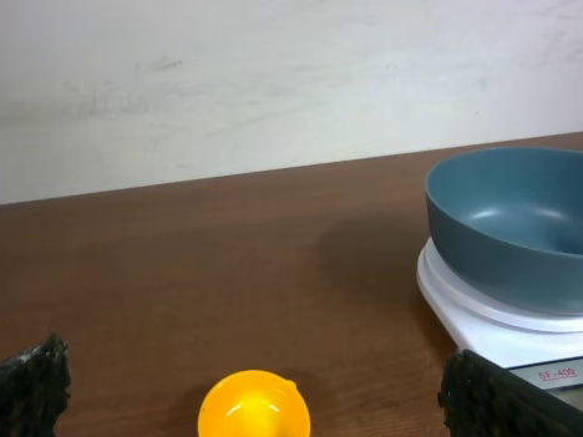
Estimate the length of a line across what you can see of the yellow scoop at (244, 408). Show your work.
Actual size: about 6.4 cm
Edge pixels: (199, 408), (307, 408)
Size in the image = 307 - 199 = 108 px
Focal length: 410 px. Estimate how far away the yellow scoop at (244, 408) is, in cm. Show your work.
Depth = focal length * actual size / size in the image = 410 * 6.4 / 108 = 24.3 cm
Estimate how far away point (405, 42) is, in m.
0.559
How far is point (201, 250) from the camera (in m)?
0.454
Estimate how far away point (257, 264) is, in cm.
42.1
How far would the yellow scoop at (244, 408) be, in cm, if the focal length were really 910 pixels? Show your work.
Depth = focal length * actual size / size in the image = 910 * 6.4 / 108 = 53.9 cm
